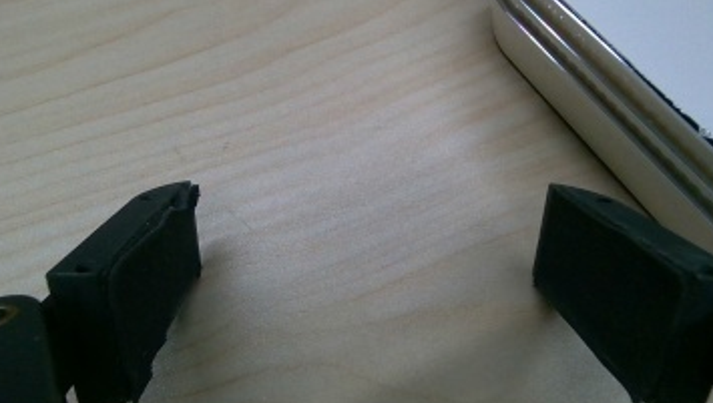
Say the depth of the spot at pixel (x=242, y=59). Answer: Roughly 13.1 cm.
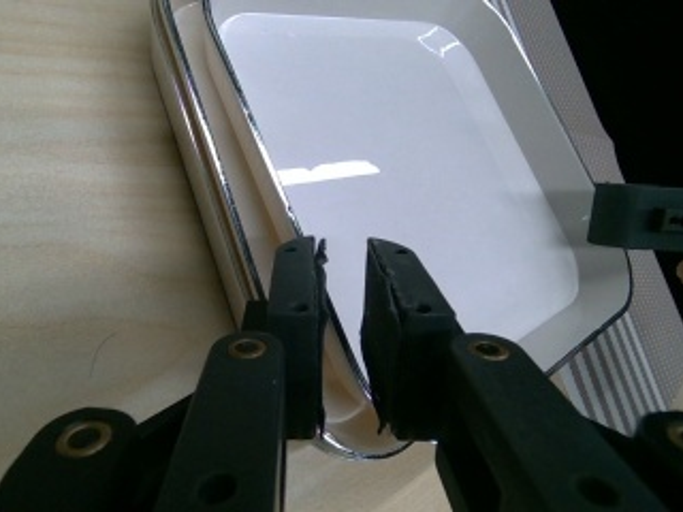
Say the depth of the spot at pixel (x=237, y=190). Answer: Roughly 11.3 cm.
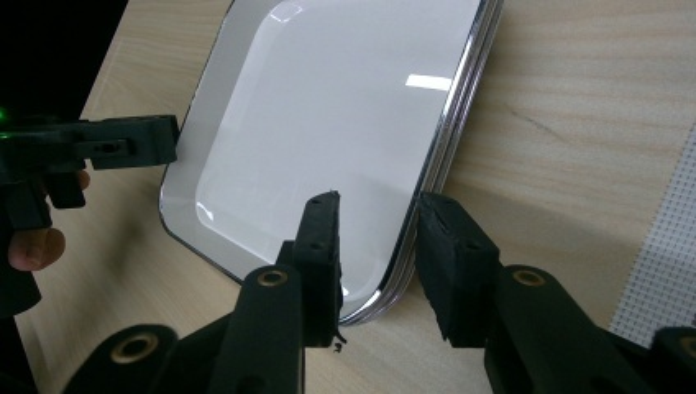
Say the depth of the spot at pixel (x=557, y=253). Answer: Roughly 11.1 cm.
